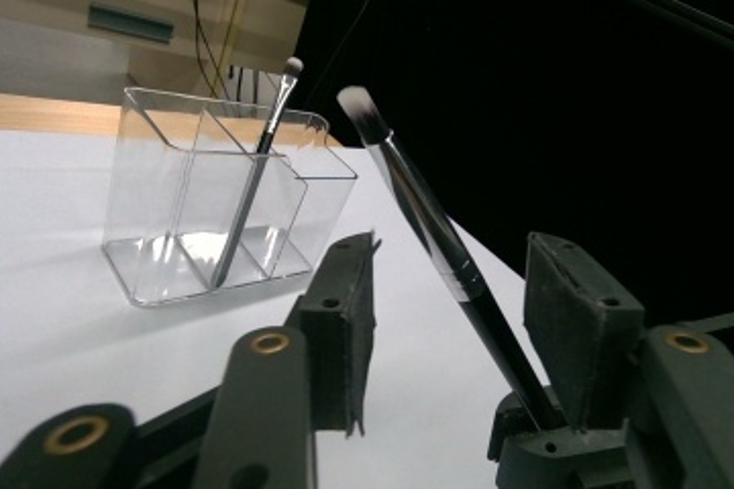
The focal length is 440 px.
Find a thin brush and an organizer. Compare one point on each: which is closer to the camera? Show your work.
Thin brush: pixel (425, 214), depth ~ 8.6 cm
Organizer: pixel (188, 159), depth ~ 20.2 cm
Comparison: 8.6 < 20.2
Closer to the camera: thin brush
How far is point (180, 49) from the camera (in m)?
1.377
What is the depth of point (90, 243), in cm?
26.1
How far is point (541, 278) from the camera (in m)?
0.096
